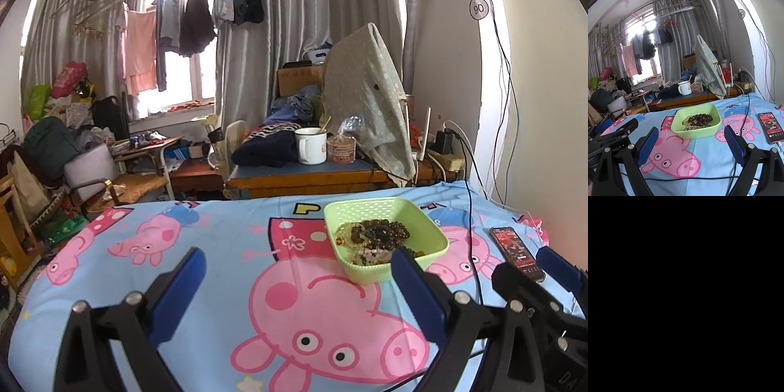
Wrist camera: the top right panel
In camera coordinates, the spot at pixel (761, 98) has a depth of 43.9 centimeters.
The z-distance from the camera to the pale green plastic basket seen at (681, 132) is 27.2 centimeters.
Between the pale green plastic basket seen at (681, 132) and the blue cartoon-pig cloth seen at (705, 158), the distance is 10.8 centimeters.
Seen from the camera, the blue cartoon-pig cloth seen at (705, 158) lies at a depth of 21.0 centimeters.
The distance from the camera to the spot at pixel (726, 106) is 44.5 centimeters.
In camera coordinates, the spot at pixel (683, 163) has a depth of 21.0 centimeters.
Out of the spot at pixel (714, 175) and the spot at pixel (687, 133), closest to the camera is the spot at pixel (714, 175).
